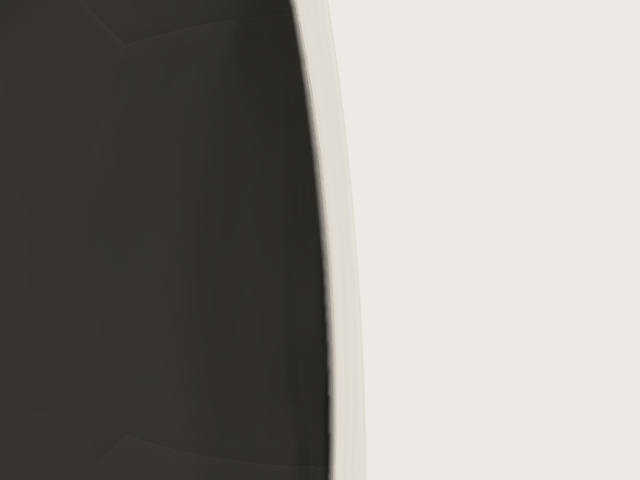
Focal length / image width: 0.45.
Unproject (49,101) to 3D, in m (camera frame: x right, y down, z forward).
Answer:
(-0.080, -0.041, 0.051)

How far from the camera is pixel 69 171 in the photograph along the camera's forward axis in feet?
0.207

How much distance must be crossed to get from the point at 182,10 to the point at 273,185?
0.201m

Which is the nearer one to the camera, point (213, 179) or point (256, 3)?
point (213, 179)

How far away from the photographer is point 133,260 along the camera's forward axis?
0.093 m

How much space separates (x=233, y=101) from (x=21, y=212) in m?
0.181

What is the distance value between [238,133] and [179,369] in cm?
17.1

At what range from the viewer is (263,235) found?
0.255 metres

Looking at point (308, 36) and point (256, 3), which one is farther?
point (256, 3)

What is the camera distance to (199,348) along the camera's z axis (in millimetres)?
132

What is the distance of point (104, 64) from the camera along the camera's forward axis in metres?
0.071

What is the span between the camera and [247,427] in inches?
6.64

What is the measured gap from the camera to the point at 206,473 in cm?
10.8

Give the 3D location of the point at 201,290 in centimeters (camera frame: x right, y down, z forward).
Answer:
(-6.3, 2.7, 14.2)

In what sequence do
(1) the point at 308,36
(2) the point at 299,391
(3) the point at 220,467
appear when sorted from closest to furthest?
1. (1) the point at 308,36
2. (3) the point at 220,467
3. (2) the point at 299,391

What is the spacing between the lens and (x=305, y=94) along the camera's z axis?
1.963ft

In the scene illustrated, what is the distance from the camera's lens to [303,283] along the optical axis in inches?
16.53

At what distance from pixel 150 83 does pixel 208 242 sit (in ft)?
0.298

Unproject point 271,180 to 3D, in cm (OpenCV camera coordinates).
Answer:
(-5.0, -6.2, 29.3)

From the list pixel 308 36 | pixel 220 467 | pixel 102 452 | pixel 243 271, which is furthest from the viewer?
pixel 243 271

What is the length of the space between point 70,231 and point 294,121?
427mm

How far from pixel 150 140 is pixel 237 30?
16.9 cm

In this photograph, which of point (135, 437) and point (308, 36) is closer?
point (308, 36)
